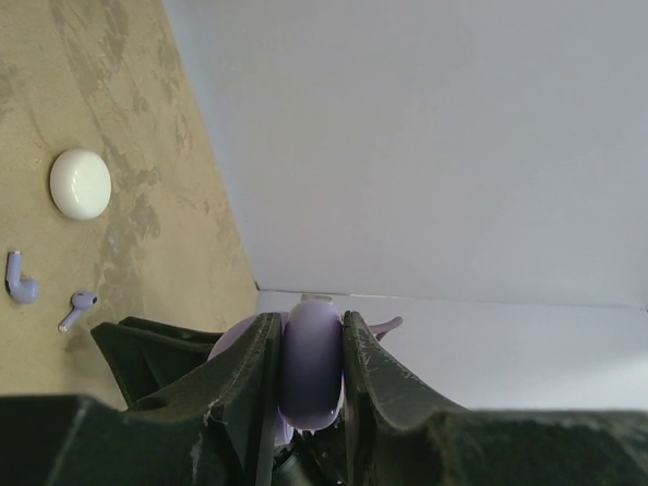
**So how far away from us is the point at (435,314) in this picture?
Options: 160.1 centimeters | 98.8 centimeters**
98.8 centimeters

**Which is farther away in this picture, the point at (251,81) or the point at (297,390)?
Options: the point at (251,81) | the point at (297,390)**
the point at (251,81)

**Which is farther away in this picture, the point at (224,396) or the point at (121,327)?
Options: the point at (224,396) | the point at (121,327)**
the point at (121,327)

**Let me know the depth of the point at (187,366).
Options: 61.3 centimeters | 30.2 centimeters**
30.2 centimeters

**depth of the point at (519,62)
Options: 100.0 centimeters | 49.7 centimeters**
49.7 centimeters

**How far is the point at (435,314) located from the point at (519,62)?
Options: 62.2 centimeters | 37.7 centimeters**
62.2 centimeters

